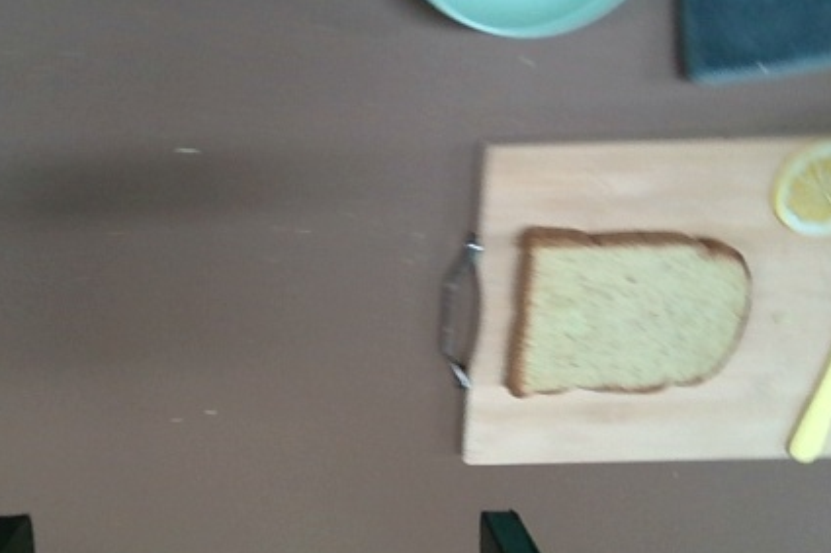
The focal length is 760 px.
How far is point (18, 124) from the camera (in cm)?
44.9
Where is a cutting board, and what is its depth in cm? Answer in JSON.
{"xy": [702, 188], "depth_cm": 45.7}
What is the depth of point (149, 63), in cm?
43.4
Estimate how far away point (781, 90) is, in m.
0.441
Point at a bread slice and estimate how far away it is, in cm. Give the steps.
Pixel: (642, 309)
Opposite edges: (515, 311), (745, 318)
Size in the image = √((745 - 515)² + (318 - 311)²) = 230 px
True size ≈ 14.9 cm
Distance from the camera = focal length × true size / size in the image = 760 × 14.9 / 230 = 49.2 cm
